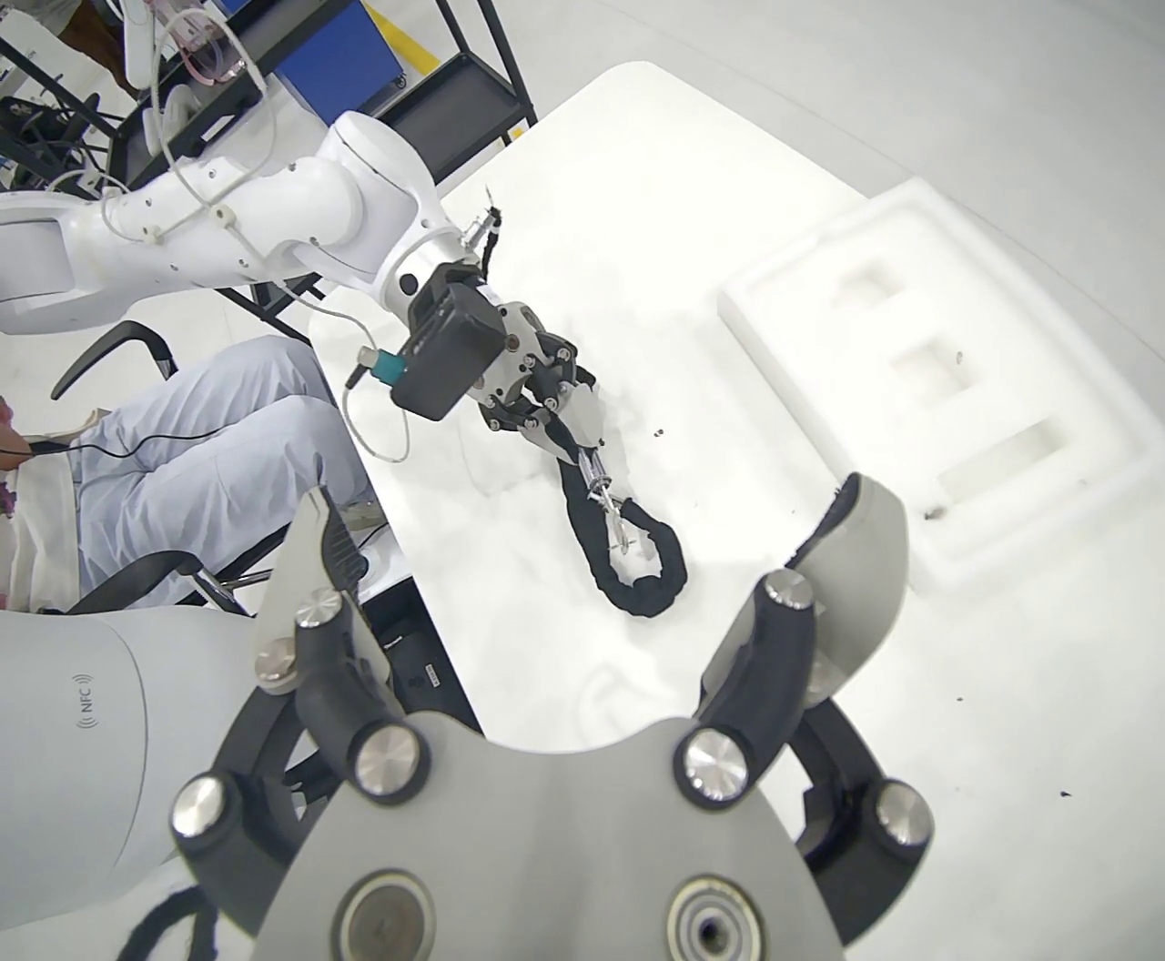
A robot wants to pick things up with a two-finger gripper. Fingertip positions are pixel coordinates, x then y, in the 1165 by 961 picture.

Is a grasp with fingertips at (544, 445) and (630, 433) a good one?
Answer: No

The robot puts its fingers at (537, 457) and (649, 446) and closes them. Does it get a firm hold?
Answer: No

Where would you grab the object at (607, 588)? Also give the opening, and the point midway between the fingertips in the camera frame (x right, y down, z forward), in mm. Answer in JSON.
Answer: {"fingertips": [[579, 557], [660, 509]], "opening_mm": 86, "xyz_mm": [42, 68, 396]}

